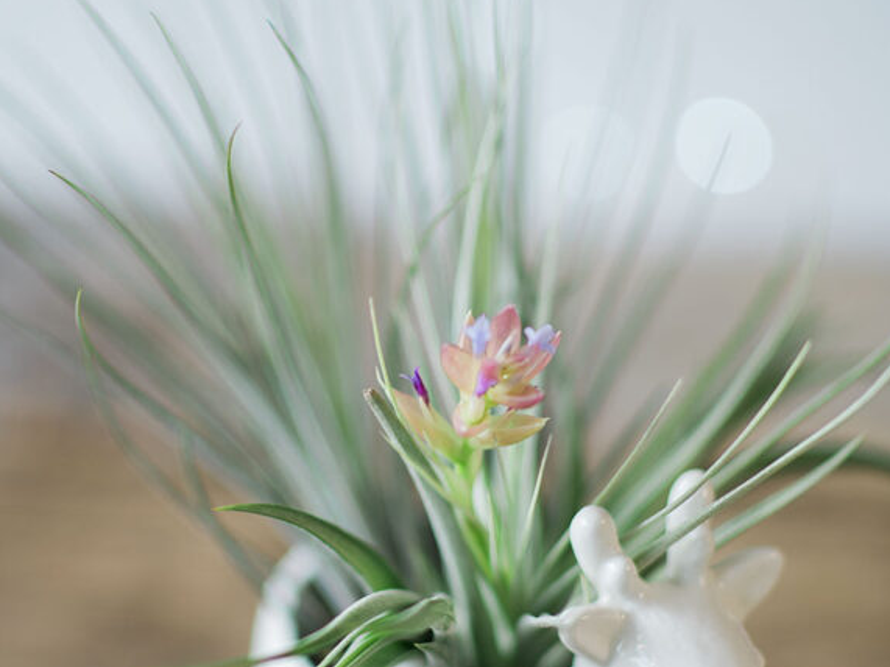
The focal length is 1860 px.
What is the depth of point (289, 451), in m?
0.349
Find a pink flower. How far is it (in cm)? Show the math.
Pixel: (497, 377)
Endpoints: (487, 448), (508, 306)
Size in the image = √((508 - 487)² + (448 - 306)²) = 144 px
Actual size ≈ 2.1 cm
Depth = focal length × actual size / size in the image = 1860 × 2.1 / 144 = 27.1 cm
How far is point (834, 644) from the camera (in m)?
0.472
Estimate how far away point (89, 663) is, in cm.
47.0
